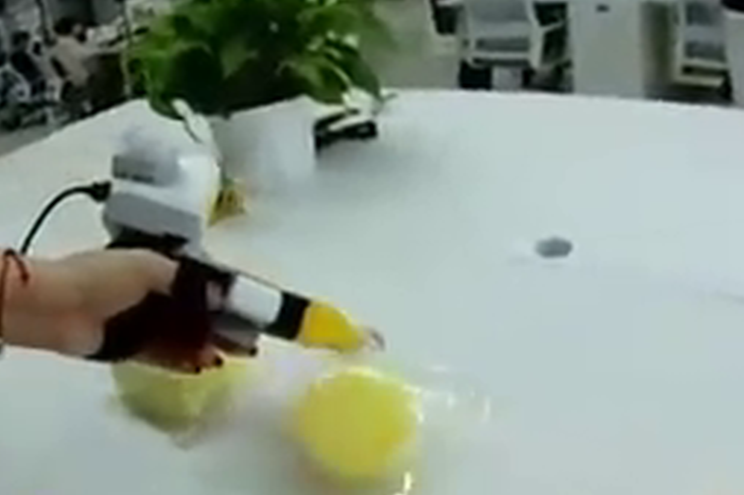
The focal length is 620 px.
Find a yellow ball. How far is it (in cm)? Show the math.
Location: (358, 414)
Edge pixels: (291, 426), (417, 426)
Size in the image = 417 - 291 = 126 px
Real size ≈ 7.9 cm
Depth = focal length * real size / size in the image = 620 * 7.9 / 126 = 38.9 cm
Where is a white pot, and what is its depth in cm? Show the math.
Location: (268, 144)
Edge pixels: (260, 107), (281, 189)
Size in the image = sqrt((281 - 260)^2 + (189 - 107)^2) = 85 px
Real size ≈ 12.0 cm
Depth = focal length * real size / size in the image = 620 * 12.0 / 85 = 87.5 cm
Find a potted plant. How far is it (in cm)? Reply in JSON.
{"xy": [253, 48], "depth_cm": 76.2}
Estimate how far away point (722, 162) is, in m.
0.746
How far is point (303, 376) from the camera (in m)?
0.489
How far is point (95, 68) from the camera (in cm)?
518.3
